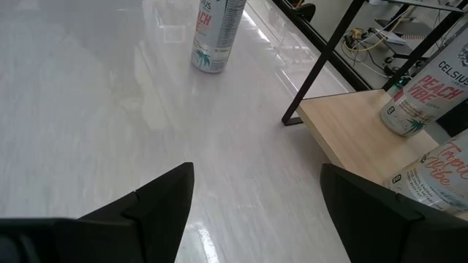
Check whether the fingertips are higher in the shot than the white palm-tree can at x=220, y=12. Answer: No.
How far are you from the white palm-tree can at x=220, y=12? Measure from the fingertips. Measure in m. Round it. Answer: Distance is 0.26 meters.
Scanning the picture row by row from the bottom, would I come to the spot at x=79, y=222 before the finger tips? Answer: Yes.
